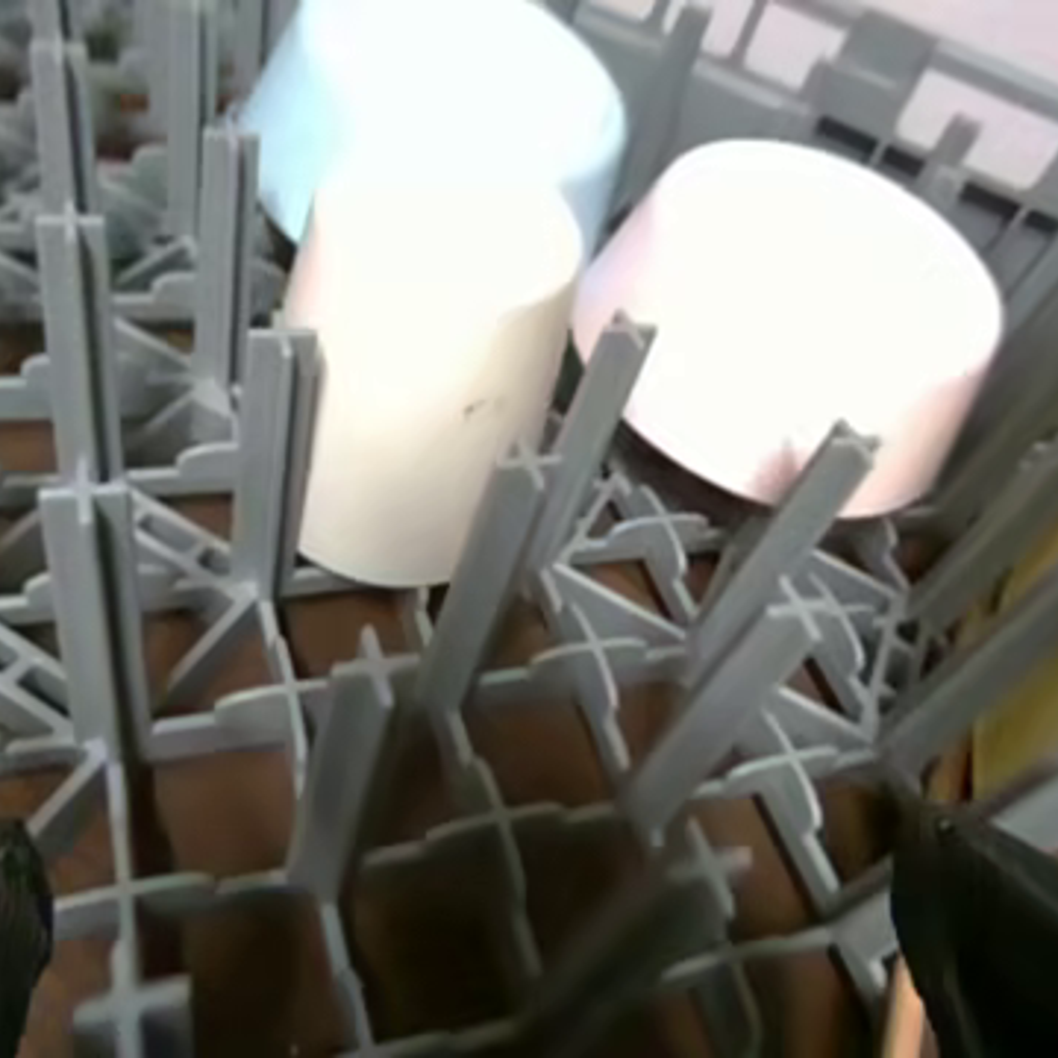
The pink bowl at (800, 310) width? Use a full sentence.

The estimated width of the pink bowl at (800, 310) is 10.3 centimetres.

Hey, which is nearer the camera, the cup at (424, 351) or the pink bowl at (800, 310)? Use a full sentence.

Looking at the cup at (424, 351) and the pink bowl at (800, 310), the camera sits closer to the cup.

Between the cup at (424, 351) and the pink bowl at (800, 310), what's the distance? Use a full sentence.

The cup at (424, 351) and the pink bowl at (800, 310) are 9.9 centimetres apart.

